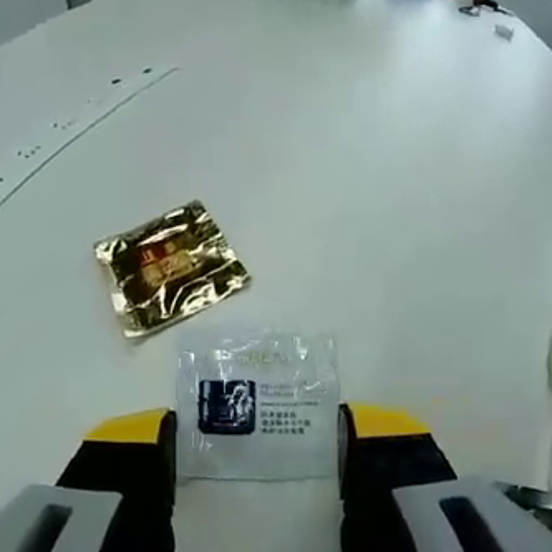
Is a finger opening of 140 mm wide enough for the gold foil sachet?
yep
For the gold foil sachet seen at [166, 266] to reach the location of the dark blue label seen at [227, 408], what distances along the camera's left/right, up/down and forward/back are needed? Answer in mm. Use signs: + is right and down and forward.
33, 54, -41
